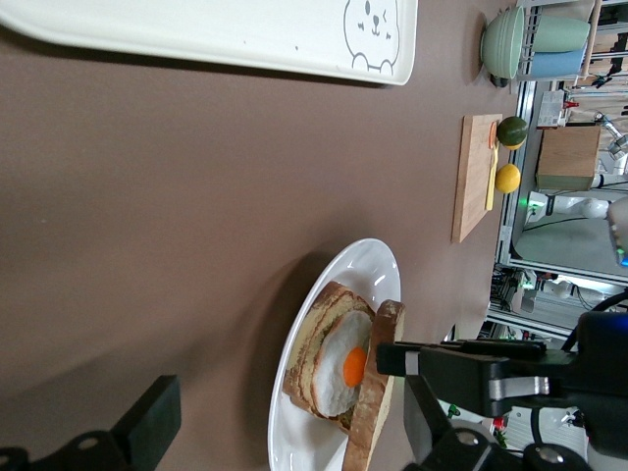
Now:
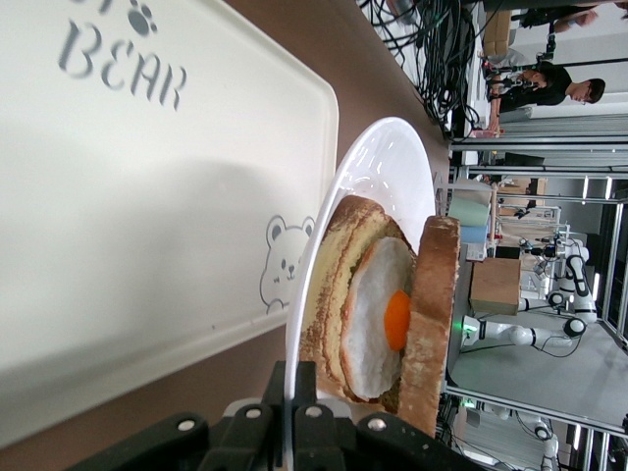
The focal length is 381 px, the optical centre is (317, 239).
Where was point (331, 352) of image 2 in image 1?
moved
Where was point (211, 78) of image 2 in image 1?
out of view
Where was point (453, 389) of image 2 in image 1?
[517, 261]
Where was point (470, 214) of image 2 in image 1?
[564, 35]
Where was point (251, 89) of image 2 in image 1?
out of view
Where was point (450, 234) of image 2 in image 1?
moved
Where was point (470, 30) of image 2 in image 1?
out of view
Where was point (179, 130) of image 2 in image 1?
out of view
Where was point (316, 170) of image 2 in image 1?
out of view
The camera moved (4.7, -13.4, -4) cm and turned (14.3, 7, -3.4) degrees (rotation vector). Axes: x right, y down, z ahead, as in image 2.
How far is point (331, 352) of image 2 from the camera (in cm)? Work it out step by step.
Match in image 1: it moved, so can't triangulate
Depth by eye ≈ 18.4 cm
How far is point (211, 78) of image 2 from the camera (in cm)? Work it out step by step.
Match in image 1: out of view, so can't triangulate
Depth by eye ≈ 28.1 cm
